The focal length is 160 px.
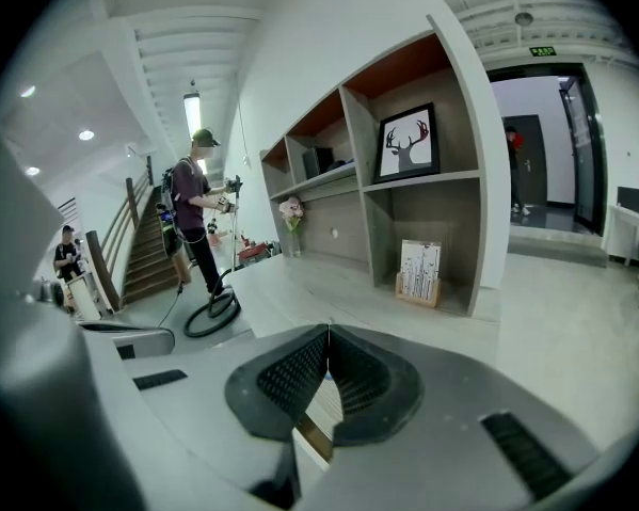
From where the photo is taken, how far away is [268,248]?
1.502 meters

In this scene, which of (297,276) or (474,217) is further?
(297,276)

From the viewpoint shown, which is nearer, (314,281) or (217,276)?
(314,281)

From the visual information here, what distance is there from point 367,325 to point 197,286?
2.396m

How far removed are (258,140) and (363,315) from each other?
152.9cm

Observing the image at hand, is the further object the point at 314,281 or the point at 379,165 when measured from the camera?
the point at 314,281

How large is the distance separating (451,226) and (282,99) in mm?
1098

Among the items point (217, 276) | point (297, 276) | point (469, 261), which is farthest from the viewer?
point (217, 276)

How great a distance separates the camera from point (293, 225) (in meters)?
0.803

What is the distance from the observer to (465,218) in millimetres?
290

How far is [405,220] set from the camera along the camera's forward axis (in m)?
0.425

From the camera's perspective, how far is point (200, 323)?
110.5cm

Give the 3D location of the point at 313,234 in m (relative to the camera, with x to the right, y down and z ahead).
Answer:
(-0.034, -0.113, 0.845)

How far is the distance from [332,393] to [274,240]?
1.517 meters

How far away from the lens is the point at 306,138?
22.00 inches

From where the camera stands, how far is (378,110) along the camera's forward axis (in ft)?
1.104

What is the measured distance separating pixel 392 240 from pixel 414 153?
0.257 metres

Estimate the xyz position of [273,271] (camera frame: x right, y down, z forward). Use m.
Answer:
(-0.211, 0.074, 0.729)

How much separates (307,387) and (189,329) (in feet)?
4.941

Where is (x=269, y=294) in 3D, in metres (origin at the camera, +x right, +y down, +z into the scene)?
(-0.169, 0.133, 0.527)

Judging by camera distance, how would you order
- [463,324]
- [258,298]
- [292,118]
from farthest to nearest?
1. [292,118]
2. [258,298]
3. [463,324]

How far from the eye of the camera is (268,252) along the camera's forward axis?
147.8 cm

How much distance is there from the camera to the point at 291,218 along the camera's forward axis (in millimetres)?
784
